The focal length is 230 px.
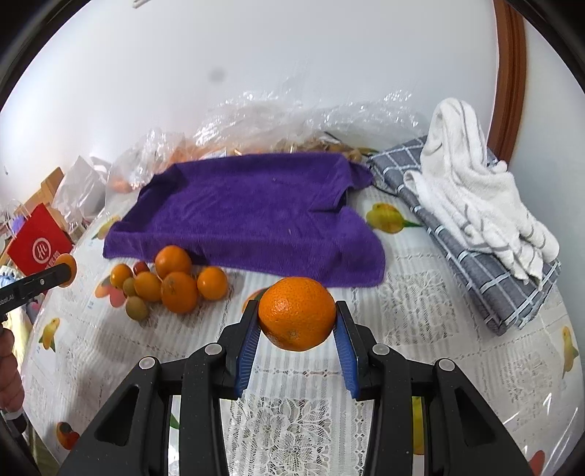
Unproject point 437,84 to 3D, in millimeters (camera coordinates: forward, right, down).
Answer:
(306, 293, -345)

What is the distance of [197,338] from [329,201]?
214 mm

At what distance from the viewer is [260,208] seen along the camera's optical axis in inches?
11.90

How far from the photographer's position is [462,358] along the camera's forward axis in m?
0.143

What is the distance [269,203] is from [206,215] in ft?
0.310

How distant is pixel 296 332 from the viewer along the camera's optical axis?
0.321ft

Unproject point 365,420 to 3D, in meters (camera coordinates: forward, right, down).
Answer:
(0.126, 0.051, 0.127)

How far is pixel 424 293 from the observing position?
0.642 feet

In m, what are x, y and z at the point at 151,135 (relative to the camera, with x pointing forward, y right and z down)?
(0.375, -0.322, -0.252)

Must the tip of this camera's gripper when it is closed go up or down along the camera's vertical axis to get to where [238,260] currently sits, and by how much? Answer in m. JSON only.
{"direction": "up", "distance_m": 0.025}

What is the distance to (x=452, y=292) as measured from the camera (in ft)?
0.625

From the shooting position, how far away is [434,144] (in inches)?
11.63

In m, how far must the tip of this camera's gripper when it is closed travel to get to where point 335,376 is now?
0.074

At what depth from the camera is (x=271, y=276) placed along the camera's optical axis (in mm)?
228

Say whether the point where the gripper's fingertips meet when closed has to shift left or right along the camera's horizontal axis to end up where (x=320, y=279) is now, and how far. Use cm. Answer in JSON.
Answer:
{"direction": "right", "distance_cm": 2.1}

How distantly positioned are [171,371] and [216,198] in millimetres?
306

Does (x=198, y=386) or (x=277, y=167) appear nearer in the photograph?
(x=198, y=386)

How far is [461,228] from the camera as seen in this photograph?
0.203m

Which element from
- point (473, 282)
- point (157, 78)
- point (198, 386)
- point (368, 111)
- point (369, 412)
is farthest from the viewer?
point (157, 78)

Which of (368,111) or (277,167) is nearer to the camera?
(368,111)

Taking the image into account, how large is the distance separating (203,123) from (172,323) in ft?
1.365

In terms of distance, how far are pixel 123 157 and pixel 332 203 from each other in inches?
19.00

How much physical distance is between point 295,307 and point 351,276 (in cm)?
12.0

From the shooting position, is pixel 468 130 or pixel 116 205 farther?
pixel 116 205

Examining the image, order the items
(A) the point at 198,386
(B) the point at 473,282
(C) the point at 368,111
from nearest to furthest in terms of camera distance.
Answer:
(A) the point at 198,386 < (B) the point at 473,282 < (C) the point at 368,111

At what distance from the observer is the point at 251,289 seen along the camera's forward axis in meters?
0.219

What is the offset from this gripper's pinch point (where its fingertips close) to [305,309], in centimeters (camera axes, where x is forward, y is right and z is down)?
(-2.9, 0.3, -0.9)
